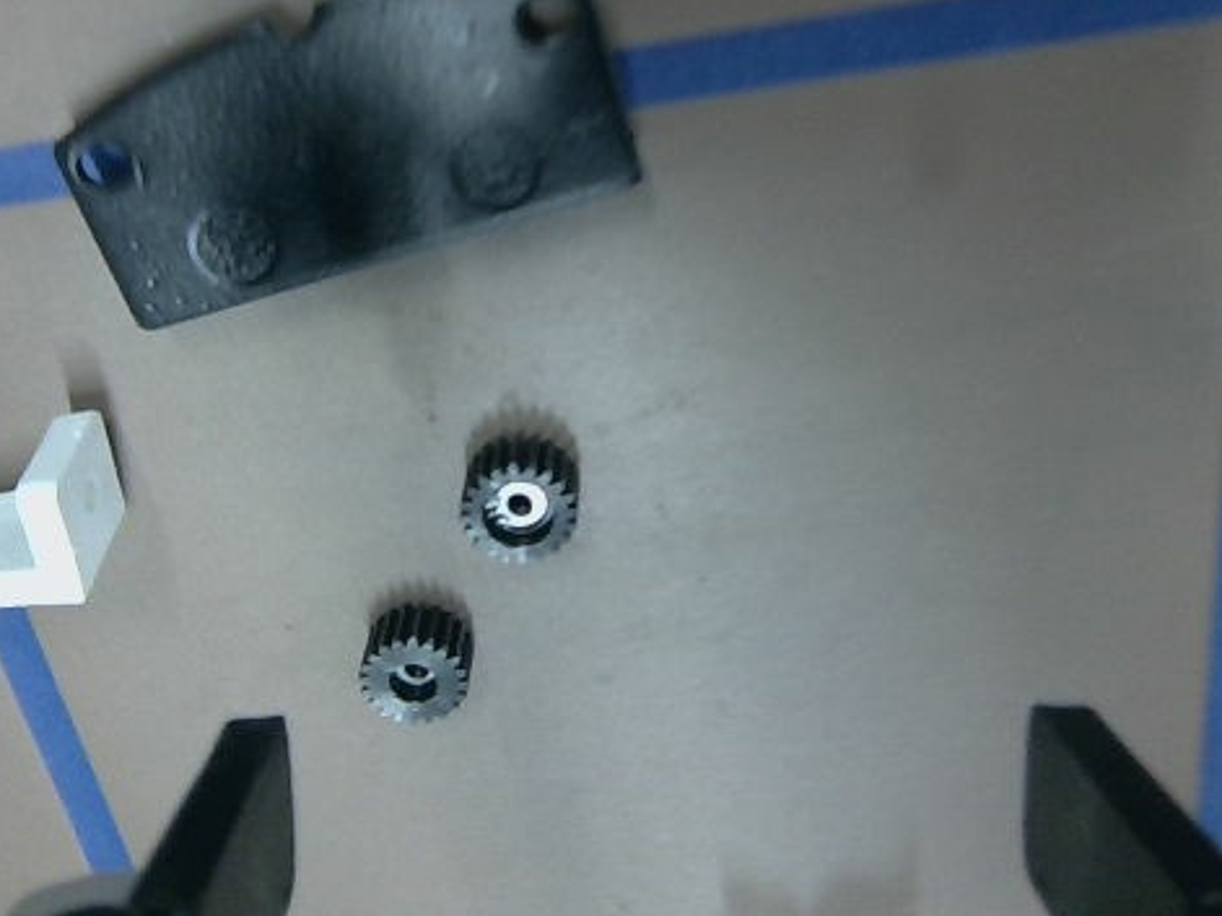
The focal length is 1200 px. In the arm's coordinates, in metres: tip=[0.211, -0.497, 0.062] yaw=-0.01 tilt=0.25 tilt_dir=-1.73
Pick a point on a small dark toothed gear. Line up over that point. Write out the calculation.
Small dark toothed gear: at (421, 650)
Where the gripper would land: (638, 481)
Error right in the image ~ -0.042 m
Error up in the image ~ -0.031 m
Image right, in the arm's axes = (cos(yaw), sin(yaw)) = (cos(-0.01), sin(-0.01)) = (1.000, -0.010)
Image up, in the arm's axes = (-sin(yaw), cos(yaw)) = (0.010, 1.000)
Move = error right * image right + error up * image up = -0.042 * (1.000, -0.010) + (-0.031) * (0.010, 1.000) = (-0.042, -0.031) m
Goal = tip + move = (0.211, -0.497) + (-0.042, -0.031) = (0.169, -0.528) m
Distance to move = sqrt((-0.042)**2 + (-0.031)**2) = 0.052 m
Lined up already (within 0.02 m)? 0.052 >= 0.02, so no
